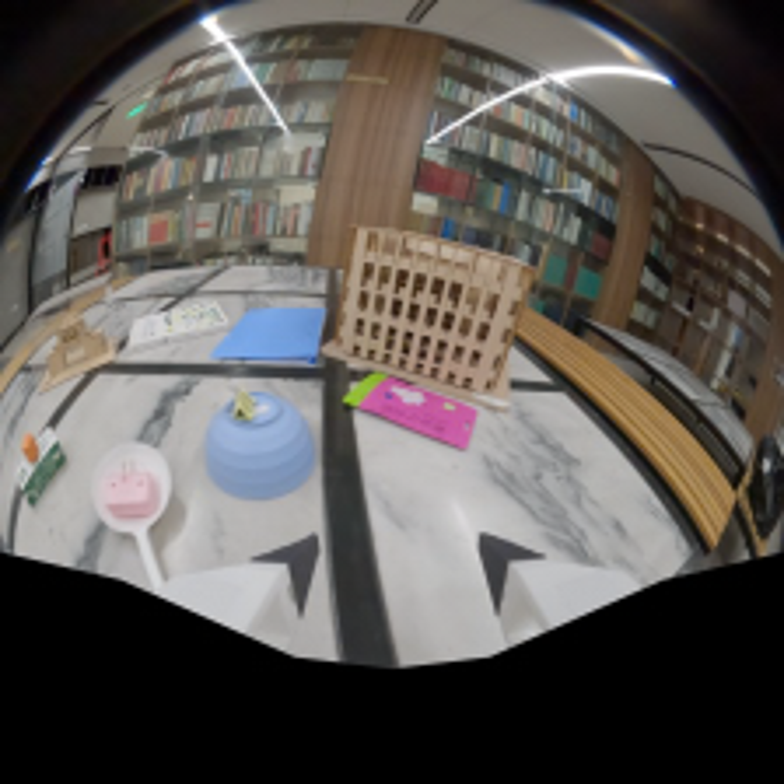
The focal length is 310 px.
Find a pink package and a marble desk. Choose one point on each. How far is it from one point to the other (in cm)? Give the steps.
Pink package: pixel (421, 411), depth: about 49.9 cm
Marble desk: pixel (544, 491), depth: about 38.7 cm
Gap across the image: about 20.4 cm
Depth gap = 49.9 - 38.7 = 11.2 cm
Total distance = sqrt(gap across the image^2 + depth gap^2) = sqrt(20.4^2 + 11.2^2) = 23.3 cm
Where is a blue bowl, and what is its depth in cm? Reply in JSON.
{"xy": [260, 449], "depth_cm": 29.5}
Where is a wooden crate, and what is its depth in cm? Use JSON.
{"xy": [432, 309], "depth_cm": 57.3}
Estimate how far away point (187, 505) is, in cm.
26.7
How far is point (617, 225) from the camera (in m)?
2.268
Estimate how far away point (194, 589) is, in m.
0.065
